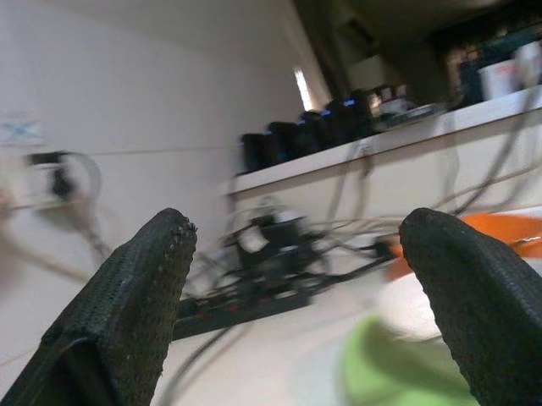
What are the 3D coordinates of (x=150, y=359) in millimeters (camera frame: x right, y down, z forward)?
(-26, 33, 72)

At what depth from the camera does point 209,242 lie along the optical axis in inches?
32.09

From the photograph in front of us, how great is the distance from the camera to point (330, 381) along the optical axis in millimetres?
330

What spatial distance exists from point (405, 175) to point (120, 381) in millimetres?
710

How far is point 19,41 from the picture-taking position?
0.561 meters

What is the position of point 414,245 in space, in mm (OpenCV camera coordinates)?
(40, 12, 97)

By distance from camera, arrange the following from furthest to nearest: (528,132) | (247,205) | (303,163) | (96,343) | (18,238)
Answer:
(247,205) → (303,163) → (528,132) → (18,238) → (96,343)

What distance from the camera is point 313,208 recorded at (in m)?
0.825

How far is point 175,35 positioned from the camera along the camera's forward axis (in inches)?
34.37

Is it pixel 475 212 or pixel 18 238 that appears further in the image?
pixel 475 212

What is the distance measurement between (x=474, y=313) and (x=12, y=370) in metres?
0.605

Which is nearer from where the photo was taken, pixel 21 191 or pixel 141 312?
pixel 141 312

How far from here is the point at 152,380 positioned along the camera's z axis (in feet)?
0.245

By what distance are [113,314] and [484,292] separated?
0.233ft

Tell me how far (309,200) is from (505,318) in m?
0.768

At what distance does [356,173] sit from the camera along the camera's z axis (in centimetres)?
76.2

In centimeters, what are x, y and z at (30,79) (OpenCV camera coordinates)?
(-40.3, -20.5, 56.3)

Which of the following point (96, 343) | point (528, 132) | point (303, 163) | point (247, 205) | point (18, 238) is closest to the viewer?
point (96, 343)

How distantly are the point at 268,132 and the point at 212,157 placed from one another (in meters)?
0.163

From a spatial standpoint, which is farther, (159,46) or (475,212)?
(159,46)

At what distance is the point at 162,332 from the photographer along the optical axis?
0.078 meters

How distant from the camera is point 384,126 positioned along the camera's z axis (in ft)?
2.124
